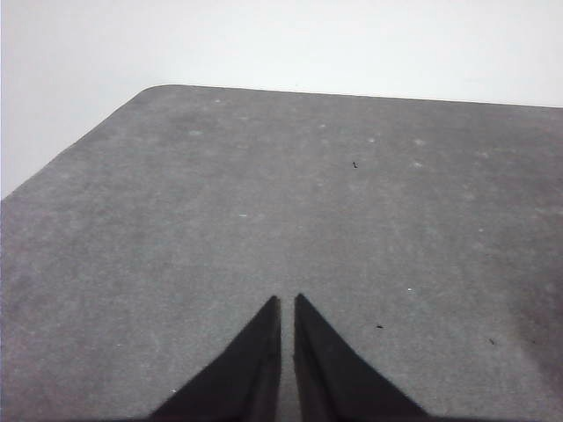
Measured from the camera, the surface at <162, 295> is 0.283 m away.
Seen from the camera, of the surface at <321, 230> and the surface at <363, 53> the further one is the surface at <363, 53>.
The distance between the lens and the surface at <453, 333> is 0.265 m.
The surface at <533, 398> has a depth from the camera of 0.227 m.
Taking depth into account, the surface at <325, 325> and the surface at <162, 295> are 0.209 m apart.
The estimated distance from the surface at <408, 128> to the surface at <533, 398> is 0.417 m.
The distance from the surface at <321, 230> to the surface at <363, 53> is 0.427 m.
